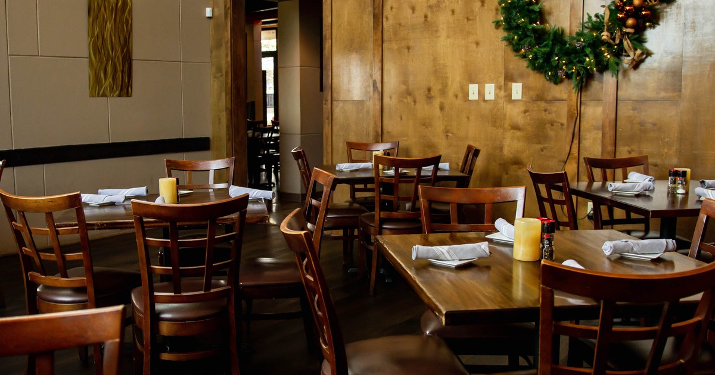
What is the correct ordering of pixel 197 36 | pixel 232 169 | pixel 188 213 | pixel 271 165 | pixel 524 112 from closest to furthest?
pixel 188 213 < pixel 232 169 < pixel 524 112 < pixel 197 36 < pixel 271 165

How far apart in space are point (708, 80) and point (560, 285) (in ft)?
11.5

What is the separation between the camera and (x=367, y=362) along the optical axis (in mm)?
1910

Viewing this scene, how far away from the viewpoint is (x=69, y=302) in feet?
8.86

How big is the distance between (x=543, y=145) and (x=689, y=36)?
1.25 m

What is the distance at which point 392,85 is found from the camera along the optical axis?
5.64 meters

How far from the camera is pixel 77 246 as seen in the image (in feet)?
18.8

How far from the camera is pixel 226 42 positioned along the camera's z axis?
6.72 metres

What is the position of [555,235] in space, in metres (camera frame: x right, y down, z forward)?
(0.79, 0.19, 2.52)

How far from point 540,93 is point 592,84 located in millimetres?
401

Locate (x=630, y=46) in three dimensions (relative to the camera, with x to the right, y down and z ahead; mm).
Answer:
(1892, -980, 4355)

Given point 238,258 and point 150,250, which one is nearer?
point 238,258

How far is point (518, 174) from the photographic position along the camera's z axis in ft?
16.6

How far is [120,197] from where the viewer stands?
3334 millimetres

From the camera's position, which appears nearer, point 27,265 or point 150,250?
point 27,265

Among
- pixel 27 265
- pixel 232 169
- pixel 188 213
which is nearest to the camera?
pixel 188 213

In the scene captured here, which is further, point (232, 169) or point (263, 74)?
point (263, 74)

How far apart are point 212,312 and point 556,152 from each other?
3254mm

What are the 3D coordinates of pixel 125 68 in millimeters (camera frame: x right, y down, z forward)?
(-2234, -1150, 6055)

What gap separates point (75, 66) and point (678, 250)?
5057 millimetres

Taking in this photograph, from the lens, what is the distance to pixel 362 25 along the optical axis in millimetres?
5707

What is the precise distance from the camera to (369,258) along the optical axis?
4.98m

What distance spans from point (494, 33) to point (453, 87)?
56cm
